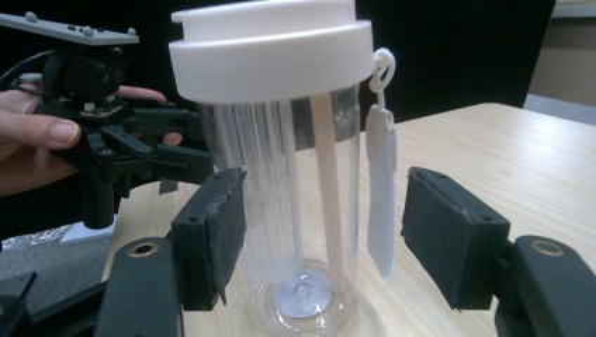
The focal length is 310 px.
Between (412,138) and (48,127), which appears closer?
(48,127)

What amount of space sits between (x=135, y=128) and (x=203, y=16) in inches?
6.94

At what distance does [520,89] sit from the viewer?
1.209 m

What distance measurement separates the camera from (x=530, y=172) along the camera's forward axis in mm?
325

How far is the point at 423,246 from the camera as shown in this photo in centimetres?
8.9

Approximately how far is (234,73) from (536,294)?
0.315 ft

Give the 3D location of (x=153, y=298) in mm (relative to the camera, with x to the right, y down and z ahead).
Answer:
(-24, 22, 51)

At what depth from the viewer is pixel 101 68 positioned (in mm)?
213

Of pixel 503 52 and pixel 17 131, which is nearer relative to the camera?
pixel 17 131

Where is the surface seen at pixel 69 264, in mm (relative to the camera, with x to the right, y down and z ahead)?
(-889, 377, 1182)

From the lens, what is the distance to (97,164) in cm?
18.8

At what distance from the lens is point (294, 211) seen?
0.131 metres

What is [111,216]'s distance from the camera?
0.873ft

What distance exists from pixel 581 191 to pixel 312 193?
12.14 inches

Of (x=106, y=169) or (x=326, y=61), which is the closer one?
(x=326, y=61)

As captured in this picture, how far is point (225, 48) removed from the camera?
9.8 cm
